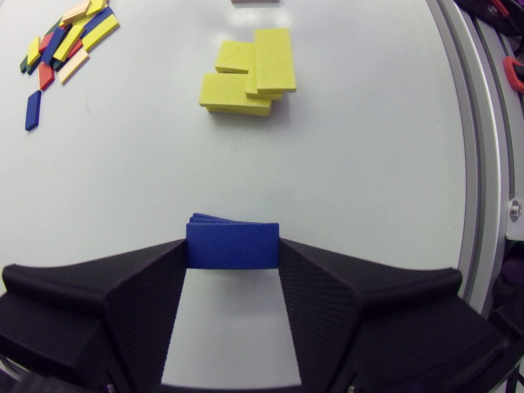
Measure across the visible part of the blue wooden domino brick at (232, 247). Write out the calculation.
Physical size: about 2.8 cm
Opposite edges: (232, 222), (232, 269)
Size in pixels = 269 - 222 = 47 px
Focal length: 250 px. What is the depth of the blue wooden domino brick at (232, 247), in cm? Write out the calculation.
Distance from the camera = focal length * physical size / size in pixels = 250 * 2.8 / 47 = 14.9 cm
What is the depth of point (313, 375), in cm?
6.8
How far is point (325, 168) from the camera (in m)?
0.147
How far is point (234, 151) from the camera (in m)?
0.158
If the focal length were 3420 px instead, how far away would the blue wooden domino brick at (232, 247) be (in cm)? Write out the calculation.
Distance from the camera = focal length * physical size / size in pixels = 3420 * 2.8 / 47 = 203.7 cm
